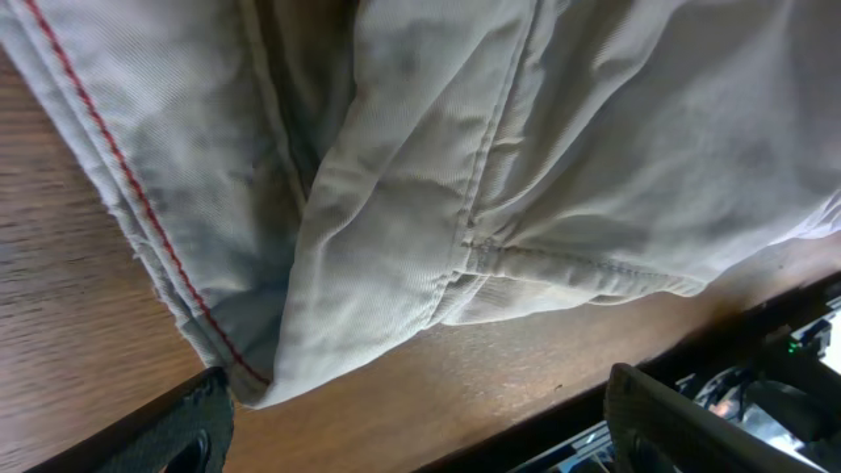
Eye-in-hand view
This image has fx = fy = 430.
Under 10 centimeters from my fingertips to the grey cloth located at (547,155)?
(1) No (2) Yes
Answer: 2
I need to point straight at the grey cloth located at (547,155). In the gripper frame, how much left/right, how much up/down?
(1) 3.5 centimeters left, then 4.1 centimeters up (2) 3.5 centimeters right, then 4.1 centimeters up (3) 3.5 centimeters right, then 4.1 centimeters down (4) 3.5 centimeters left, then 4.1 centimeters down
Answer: 2
